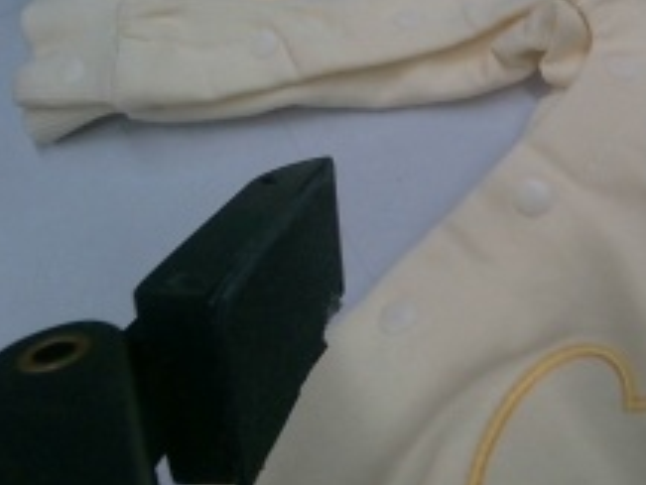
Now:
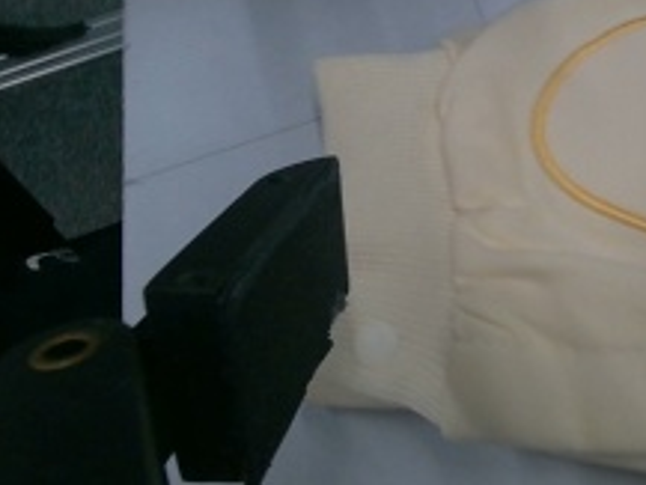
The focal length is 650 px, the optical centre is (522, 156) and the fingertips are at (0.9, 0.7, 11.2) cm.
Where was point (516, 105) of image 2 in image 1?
out of view
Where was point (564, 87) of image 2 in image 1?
out of view
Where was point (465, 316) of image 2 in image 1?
[127, 40]
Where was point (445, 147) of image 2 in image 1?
out of view
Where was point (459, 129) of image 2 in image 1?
out of view
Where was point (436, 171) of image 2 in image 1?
out of view
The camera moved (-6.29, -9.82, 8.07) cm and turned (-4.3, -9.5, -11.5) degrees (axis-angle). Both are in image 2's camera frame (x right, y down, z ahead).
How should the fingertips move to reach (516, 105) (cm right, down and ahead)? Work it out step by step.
In image 1: out of view, so can't triangulate
Depth by eye ≈ 14.9 cm
Right of the camera = (x - centre x) × depth / focal length = (516 - 522) × 14.9 / 650 = -0.1 cm
Down from the camera = (y - centre y) × depth / focal length = (105 - 156) × 14.9 / 650 = -1.2 cm
Offset = (right, down, depth) - fingertips = (-0.1, -1.2, 14.9) - (0.9, 0.7, 11.2) = (-1.0, -1.9, 3.7) cm
Between the fingers? no
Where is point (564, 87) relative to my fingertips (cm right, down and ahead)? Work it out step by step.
In image 1: out of view, so can't triangulate
Depth by eye ≈ 15.2 cm
Right of the camera = (x - centre x) × depth / focal length = (564 - 522) × 15.2 / 650 = 1.0 cm
Down from the camera = (y - centre y) × depth / focal length = (87 - 156) × 15.2 / 650 = -1.6 cm
Offset = (right, down, depth) - fingertips = (1.0, -1.6, 15.2) - (0.9, 0.7, 11.2) = (0.1, -2.3, 4.0) cm
Between the fingers? no
